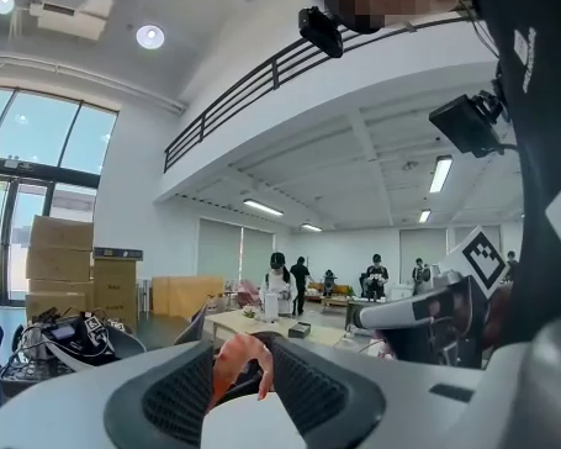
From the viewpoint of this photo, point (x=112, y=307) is 5.2 ft away.
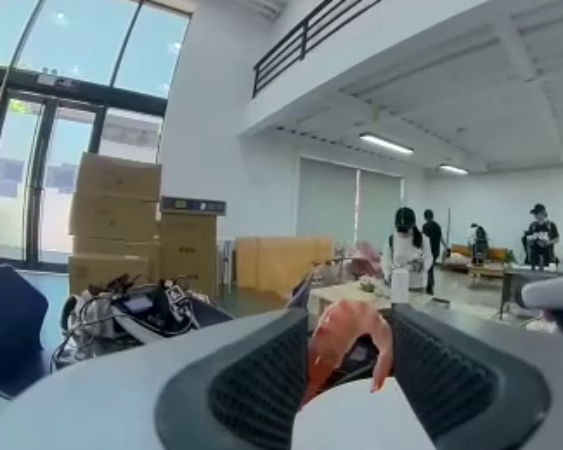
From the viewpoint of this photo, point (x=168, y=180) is 12.5 ft away.
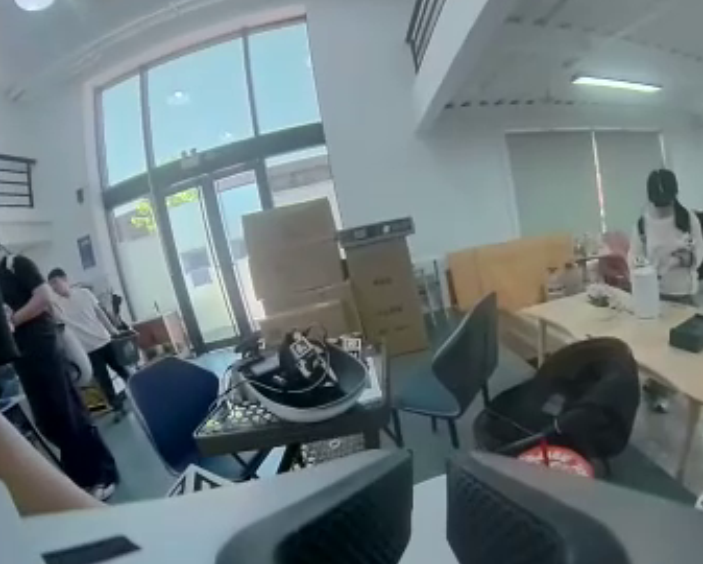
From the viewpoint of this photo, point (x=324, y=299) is 8.9 ft away.
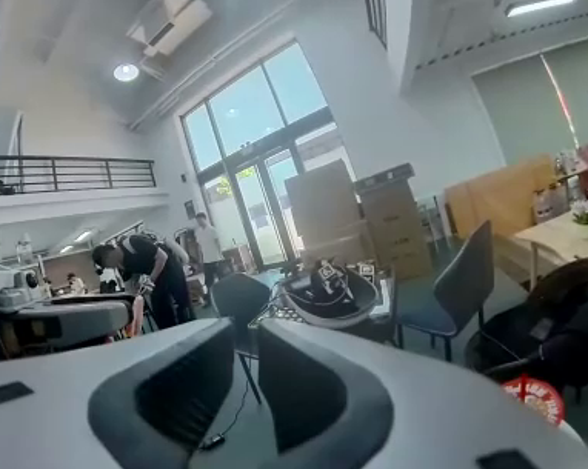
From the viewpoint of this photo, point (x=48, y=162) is 9.2 ft away.
